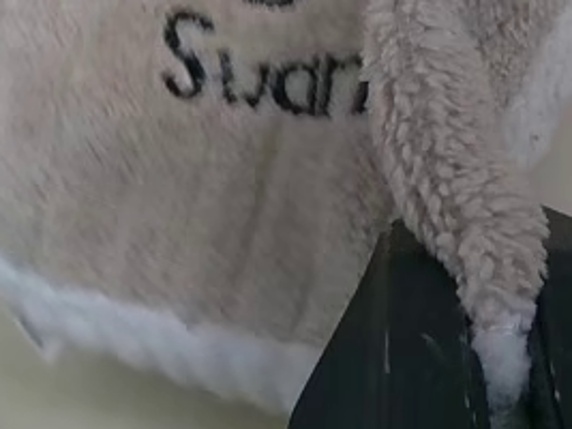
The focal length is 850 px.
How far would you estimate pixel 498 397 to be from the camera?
68 millimetres

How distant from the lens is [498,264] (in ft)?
0.23

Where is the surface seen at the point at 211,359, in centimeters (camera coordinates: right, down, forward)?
(-1.0, 2.0, 12.0)

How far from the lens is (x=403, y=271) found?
0.07 metres

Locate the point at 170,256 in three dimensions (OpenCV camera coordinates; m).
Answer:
(-0.016, 0.006, 0.123)

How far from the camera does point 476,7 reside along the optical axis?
96 millimetres

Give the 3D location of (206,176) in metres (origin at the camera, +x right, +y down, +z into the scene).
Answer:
(-0.011, -0.005, 0.123)

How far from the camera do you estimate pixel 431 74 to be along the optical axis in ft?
0.28

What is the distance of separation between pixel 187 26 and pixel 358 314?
0.07 meters

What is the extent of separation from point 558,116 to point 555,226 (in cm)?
3.2

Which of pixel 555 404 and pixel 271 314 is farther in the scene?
pixel 271 314

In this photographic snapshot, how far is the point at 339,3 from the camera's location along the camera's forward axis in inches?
4.71

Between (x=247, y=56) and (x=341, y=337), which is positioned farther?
(x=247, y=56)

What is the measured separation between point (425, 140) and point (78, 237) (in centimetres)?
6.6

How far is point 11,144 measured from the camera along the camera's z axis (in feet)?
0.44

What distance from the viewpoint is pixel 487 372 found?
6.8cm

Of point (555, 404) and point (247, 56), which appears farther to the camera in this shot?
point (247, 56)

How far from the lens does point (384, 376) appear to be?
6.5 centimetres

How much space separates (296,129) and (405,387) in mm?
60
